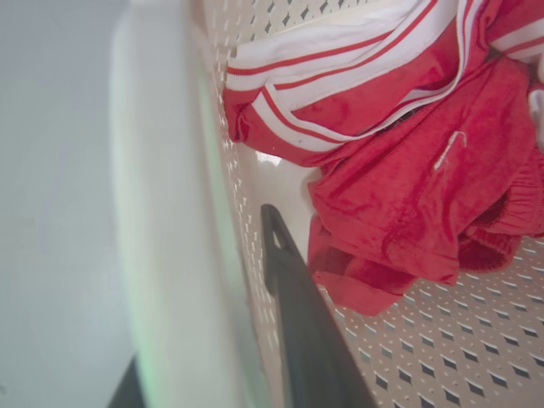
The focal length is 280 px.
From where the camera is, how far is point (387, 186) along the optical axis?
0.201 m

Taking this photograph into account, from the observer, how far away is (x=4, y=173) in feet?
0.814

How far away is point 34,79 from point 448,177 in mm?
365

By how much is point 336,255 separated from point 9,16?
0.368 meters

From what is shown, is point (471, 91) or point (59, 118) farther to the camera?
point (59, 118)

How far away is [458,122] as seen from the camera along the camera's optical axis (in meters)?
0.193

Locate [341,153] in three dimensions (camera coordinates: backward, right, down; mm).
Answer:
(-206, 51, -37)

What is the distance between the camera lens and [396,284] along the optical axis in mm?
215

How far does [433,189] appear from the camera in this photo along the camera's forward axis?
0.199m

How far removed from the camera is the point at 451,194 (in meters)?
0.197

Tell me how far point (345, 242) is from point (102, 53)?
0.269 m

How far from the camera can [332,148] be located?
8.01 inches

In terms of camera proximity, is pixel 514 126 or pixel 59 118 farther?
pixel 59 118

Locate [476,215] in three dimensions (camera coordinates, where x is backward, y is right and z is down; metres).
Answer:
(-0.196, 0.138, 0.007)

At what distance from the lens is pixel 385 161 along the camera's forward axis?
198 mm

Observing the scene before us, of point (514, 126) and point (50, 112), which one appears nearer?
point (514, 126)

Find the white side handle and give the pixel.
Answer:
(156, 226)

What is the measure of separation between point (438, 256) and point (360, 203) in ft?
0.209
